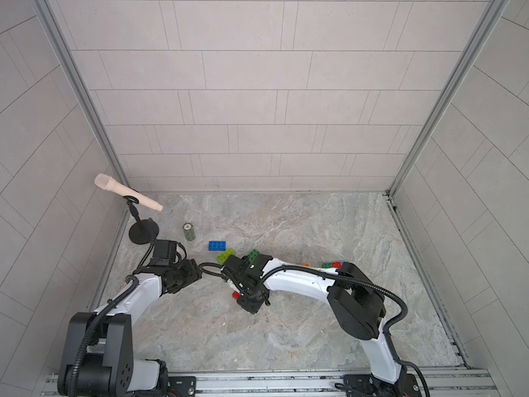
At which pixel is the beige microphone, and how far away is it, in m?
(104, 180), 0.844 m
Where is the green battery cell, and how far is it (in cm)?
(188, 228), 101.2 cm
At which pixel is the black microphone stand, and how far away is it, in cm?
(143, 232), 105.9 cm
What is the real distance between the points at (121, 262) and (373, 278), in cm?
88.7
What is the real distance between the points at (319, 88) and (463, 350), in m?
0.931
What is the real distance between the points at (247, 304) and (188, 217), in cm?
47.8
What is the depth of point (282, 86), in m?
0.901
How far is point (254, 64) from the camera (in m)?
0.838
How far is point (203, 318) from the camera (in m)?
0.864
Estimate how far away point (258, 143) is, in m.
1.069
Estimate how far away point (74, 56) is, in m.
0.819
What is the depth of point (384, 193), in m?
1.222
